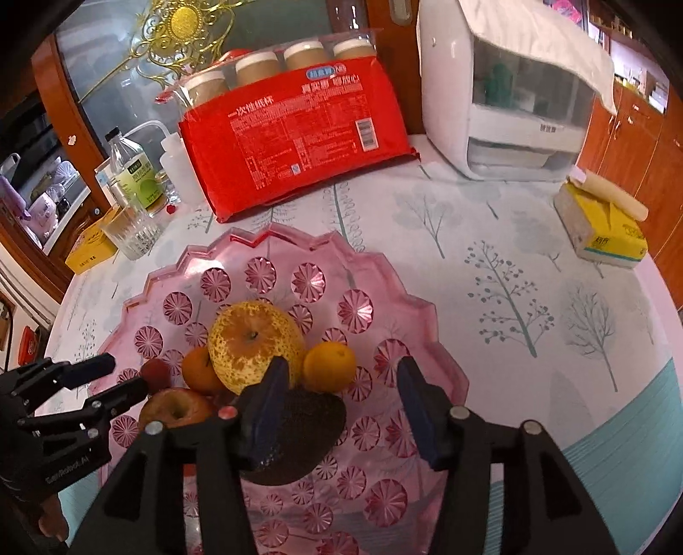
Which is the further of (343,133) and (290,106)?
(343,133)

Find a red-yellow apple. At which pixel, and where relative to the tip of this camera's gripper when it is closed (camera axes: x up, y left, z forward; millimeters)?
[175, 408], offset (-39, 110, 4)

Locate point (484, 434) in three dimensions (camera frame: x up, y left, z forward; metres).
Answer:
(-0.043, -0.044, 0.063)

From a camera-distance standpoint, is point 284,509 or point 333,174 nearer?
point 284,509

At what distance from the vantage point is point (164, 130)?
0.268 m

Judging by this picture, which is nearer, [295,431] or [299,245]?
[295,431]

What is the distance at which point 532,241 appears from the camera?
23.7 cm

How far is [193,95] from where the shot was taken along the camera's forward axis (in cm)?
20.6

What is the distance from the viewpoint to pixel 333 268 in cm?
18.1

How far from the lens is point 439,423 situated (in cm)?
7.3

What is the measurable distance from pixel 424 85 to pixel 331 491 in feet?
1.571

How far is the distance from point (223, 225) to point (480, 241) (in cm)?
32.0

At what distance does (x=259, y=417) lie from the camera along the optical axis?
0.252 ft

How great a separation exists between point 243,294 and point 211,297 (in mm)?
31

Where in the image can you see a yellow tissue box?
(606, 226)

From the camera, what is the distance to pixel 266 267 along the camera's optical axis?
0.202m

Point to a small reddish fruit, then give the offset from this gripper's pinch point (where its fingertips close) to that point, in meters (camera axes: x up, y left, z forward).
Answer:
(156, 372), offset (-0.024, 0.145, 0.028)

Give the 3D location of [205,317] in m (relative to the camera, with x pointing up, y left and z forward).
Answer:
(-0.021, 0.120, 0.206)

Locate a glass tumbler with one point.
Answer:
(132, 233)

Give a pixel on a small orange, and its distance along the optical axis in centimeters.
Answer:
(330,367), 14.9 centimeters

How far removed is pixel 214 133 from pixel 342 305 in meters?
0.248

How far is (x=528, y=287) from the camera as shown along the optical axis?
20.8cm

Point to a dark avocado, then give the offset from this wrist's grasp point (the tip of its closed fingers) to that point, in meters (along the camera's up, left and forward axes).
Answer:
[307, 431], offset (-0.039, 0.020, -0.001)
